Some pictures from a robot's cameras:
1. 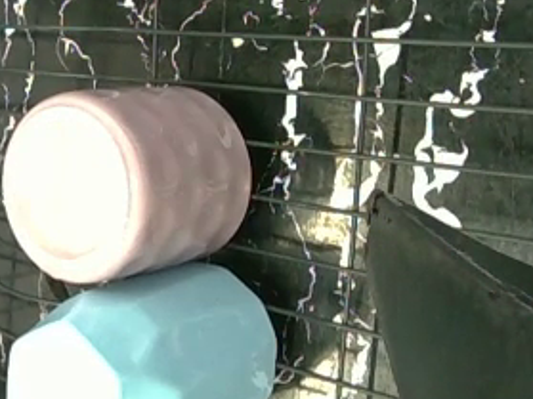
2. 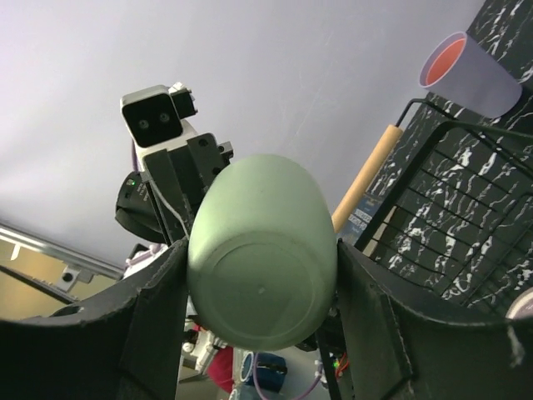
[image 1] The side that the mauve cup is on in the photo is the left.
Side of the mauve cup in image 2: right.
